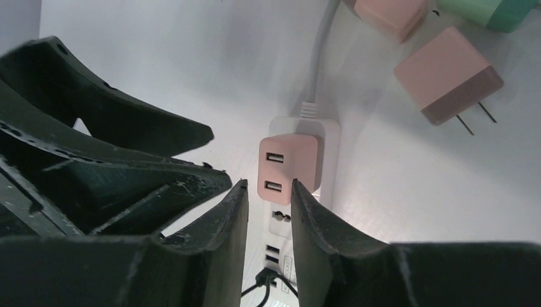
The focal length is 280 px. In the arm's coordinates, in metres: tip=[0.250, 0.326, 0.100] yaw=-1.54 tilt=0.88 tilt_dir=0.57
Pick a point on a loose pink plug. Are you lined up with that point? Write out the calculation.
Loose pink plug: pixel (446, 73)
Spot straight below the gripper: (285, 177)
Error right in the image ≈ 0.078 m
Error up in the image ≈ 0.061 m
Image right, in the arm's axes = (cos(yaw), sin(yaw)) = (cos(-1.54), sin(-1.54)) = (0.031, -1.000)
Image up, in the arm's axes = (-sin(yaw), cos(yaw)) = (1.000, 0.031)
Move = error right · image right + error up · image up = 0.078 · (0.031, -1.000) + 0.061 · (1.000, 0.031) = (0.063, -0.076) m
Target = tip + move = (0.250, 0.326) + (0.063, -0.076) = (0.313, 0.250) m
Distance to move = √(0.063² + (-0.076)²) = 0.099 m
Lined up (within 0.02 m)? 0.099 ≥ 0.02, so no
